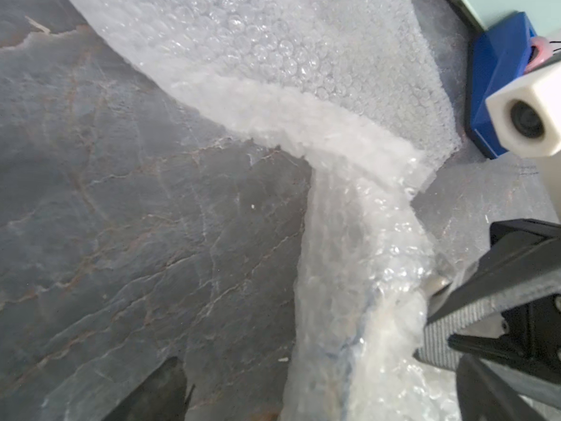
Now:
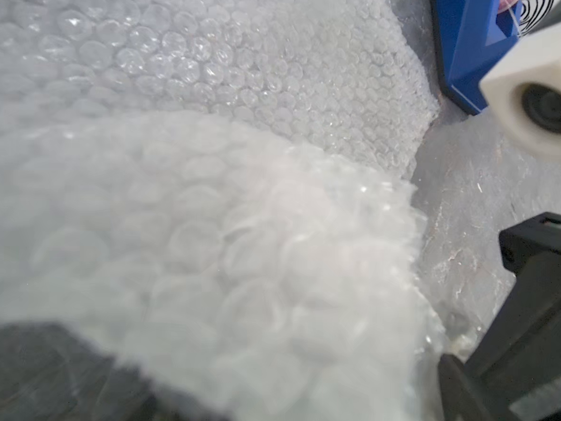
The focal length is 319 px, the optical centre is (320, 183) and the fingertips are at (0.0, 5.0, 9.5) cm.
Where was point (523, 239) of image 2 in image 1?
[505, 226]
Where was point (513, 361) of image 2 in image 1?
[481, 280]
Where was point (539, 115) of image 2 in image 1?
[520, 125]
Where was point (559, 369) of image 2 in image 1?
[509, 283]
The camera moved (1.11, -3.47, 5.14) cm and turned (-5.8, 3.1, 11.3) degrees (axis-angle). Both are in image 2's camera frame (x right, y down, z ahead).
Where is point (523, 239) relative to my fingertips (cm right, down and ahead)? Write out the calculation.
Same point in image 1: (505, 226)
Lens distortion: small
With the camera's turn undone = (505, 226) rotated by (5.8, -3.1, -11.3) degrees = (484, 159)
Parallax in y = 159 - 239 = -80 px
Pixels from centre = 159 - 183 = -24 px
Depth = (focal length × move down - pixels from centre × move ahead) / parallax = (319 × (-3.47) - (-24) × 5.14) / (-80) = (-1106.93 - (-123.36)) / (-80) = -983.57 / (-80) = 12.3 cm
Right of the camera ≈ 7.8 cm
Down from the camera ≈ 2.0 cm
From the fingertips = (right, down, depth) - fingertips = (7.8, 2.0, 12.3) - (0.0, 5.0, 9.5) = (7.8, -3.0, 2.8) cm
Between the fingers? no
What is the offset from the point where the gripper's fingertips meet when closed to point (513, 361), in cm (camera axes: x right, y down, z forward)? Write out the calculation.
Same point in image 1: (481, 280)
Lens distortion: small
With the camera's turn undone = (481, 280) rotated by (5.8, -3.1, -11.3) degrees = (469, 214)
Parallax in y = 214 - 361 = -147 px
Pixels from centre = 214 - 183 = 31 px
Depth = (focal length × move down - pixels from centre × move ahead) / parallax = (319 × (-3.47) - 31 × 5.14) / (-147) = (-1106.93 - 159.34) / (-147) = -1266.27 / (-147) = 8.6 cm
Right of the camera ≈ 5.3 cm
Down from the camera ≈ 4.5 cm
From the fingertips = (right, down, depth) - fingertips = (5.3, 4.5, 8.6) - (0.0, 5.0, 9.5) = (5.3, -0.5, -0.9) cm
Between the fingers? no
